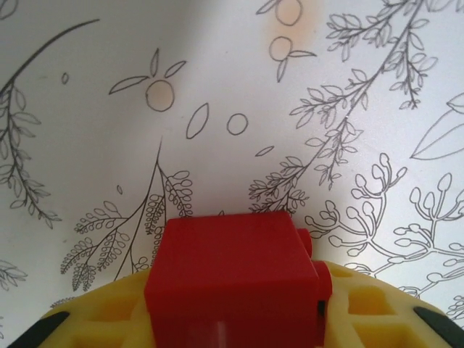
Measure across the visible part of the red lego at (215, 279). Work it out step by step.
Actual span ≈ 4.5 cm
Edges: (148, 279), (330, 279)
Span in pixels = 330 - 148 = 182 px
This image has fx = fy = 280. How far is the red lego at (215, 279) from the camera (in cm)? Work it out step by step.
Distance = focal length * actual span / span in pixels = 280 * 4.5 / 182 = 6.9 cm
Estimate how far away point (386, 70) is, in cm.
7.7
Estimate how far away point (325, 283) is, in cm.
7.0
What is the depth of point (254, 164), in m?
0.085
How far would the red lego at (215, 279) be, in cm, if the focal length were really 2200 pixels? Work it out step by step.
Distance = focal length * actual span / span in pixels = 2200 * 4.5 / 182 = 54.4 cm
